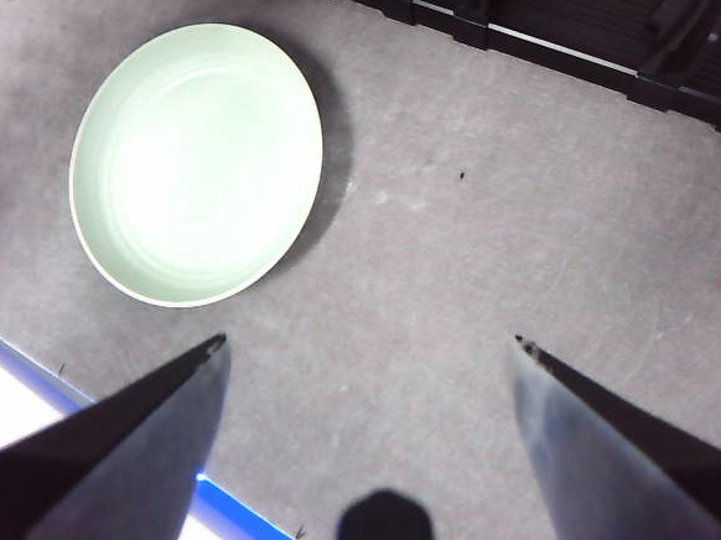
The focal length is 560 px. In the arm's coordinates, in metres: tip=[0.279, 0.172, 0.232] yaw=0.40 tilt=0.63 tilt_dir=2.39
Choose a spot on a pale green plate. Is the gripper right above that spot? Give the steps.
Pale green plate: at (196, 161)
Going straight down, the gripper lands at: (475, 354)
Offset right in the image ≈ -0.201 m
Offset up in the image ≈ 0.137 m
Image right, in the arm's axes = (cos(yaw), sin(yaw)) = (cos(0.40), sin(0.40)) = (0.921, 0.389)
Image up, in the arm's axes = (-sin(yaw), cos(yaw)) = (-0.389, 0.921)
Move = offset right × image right + offset up × image up = -0.201 × (0.921, 0.389) + 0.137 × (-0.389, 0.921) = (-0.238, 0.048) m
Goal = tip + move = (0.279, 0.172) + (-0.238, 0.048) = (0.041, 0.220) m
Length of the move = √((-0.238)² + 0.048²) = 0.243 m
Lined up (within 0.02 m)? 0.243 ≥ 0.02, so no
